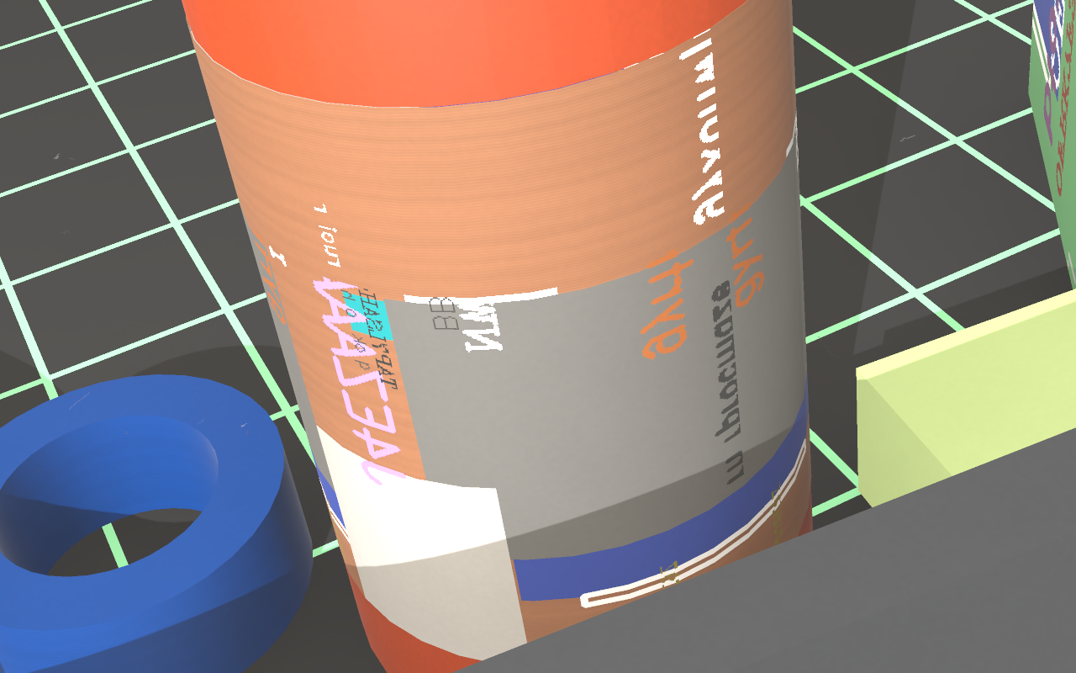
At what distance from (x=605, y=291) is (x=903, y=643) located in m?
0.05

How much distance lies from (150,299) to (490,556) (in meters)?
0.13

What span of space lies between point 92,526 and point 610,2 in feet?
0.46

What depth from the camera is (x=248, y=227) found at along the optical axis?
0.610ft

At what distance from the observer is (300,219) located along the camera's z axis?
0.561 feet

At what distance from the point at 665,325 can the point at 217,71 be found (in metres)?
0.05

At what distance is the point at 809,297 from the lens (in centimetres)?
27.7

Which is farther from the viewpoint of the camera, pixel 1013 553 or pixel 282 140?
pixel 282 140

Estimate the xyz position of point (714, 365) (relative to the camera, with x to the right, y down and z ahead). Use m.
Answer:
(0.019, 0.003, 0.182)

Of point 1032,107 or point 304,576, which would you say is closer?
point 304,576

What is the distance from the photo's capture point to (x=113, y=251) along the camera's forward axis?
31.5cm

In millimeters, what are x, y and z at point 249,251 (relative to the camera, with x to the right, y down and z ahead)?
(-53, -16, 309)

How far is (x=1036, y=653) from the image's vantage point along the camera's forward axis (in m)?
0.14

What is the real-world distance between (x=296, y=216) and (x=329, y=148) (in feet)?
0.04

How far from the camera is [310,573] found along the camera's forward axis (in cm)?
24.1

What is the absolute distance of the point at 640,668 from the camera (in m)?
0.12

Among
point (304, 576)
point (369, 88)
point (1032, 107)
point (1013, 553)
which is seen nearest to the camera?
point (1013, 553)

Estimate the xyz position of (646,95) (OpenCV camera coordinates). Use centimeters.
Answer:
(1.0, -2.3, 15.8)

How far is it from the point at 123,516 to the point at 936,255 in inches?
5.47

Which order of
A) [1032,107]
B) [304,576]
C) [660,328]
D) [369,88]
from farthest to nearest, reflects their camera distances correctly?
[1032,107] → [304,576] → [660,328] → [369,88]

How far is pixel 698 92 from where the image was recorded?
0.531ft

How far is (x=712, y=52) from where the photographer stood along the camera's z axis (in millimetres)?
161

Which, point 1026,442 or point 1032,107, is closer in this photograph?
point 1026,442
